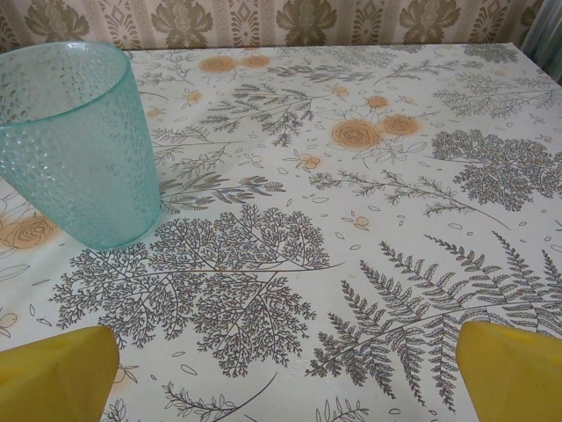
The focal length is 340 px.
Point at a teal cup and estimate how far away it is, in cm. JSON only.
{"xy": [80, 145], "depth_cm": 14.1}
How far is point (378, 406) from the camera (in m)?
0.151
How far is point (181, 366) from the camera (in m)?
0.163
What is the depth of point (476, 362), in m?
0.086
